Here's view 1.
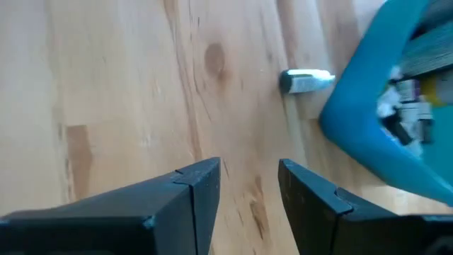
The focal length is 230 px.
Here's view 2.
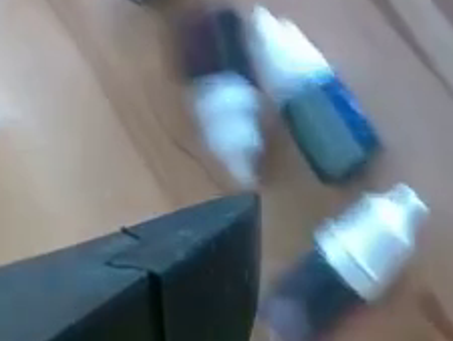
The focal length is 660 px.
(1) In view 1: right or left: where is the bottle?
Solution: right
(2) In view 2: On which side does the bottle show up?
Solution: right
